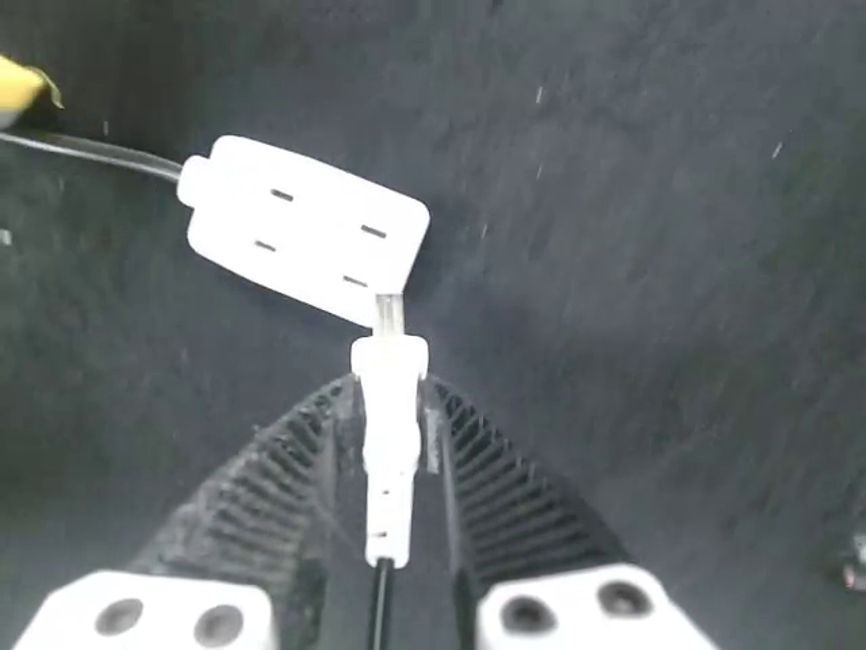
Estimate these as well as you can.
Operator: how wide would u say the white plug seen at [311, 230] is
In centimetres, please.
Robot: Somewhere near 3.3cm.
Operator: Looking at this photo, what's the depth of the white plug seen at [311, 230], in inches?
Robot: The camera is 5.8in from the white plug seen at [311, 230].
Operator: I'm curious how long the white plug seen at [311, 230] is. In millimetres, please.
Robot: Roughly 58mm at its longest.
